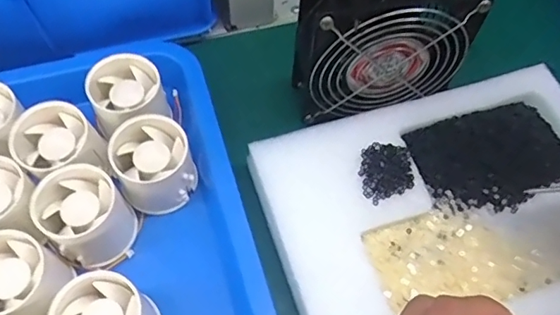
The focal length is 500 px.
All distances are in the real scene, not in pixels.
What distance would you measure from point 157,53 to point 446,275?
0.271m

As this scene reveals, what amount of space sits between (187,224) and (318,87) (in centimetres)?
13.9

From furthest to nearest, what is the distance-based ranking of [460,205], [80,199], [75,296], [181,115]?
[181,115] → [460,205] → [80,199] → [75,296]

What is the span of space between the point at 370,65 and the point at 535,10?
0.682 ft

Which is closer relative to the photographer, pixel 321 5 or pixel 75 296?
pixel 75 296

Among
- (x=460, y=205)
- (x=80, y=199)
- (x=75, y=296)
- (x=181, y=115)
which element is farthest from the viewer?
(x=181, y=115)

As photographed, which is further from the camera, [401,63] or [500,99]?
[500,99]

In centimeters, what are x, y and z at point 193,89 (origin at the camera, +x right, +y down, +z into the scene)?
(-6.6, -5.2, 38.2)

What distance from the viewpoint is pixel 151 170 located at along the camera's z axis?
33.4cm

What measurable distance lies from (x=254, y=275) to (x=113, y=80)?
0.179 m

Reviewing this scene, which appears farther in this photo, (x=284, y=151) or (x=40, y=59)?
(x=40, y=59)

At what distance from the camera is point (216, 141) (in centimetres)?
35.8

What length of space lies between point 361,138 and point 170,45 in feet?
0.551

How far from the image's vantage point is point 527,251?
348 mm

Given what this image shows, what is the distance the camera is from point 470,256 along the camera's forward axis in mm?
335

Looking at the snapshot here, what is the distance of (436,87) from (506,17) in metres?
0.189

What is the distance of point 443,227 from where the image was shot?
1.138 feet

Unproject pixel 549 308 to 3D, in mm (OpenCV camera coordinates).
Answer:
(172, 96, 313)

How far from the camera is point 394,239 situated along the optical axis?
1.107ft

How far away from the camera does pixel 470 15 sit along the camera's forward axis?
0.324 m

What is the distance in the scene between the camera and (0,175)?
330 millimetres

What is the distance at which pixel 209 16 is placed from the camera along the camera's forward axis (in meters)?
0.434

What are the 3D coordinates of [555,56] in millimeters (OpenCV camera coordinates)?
(303, -111, 550)
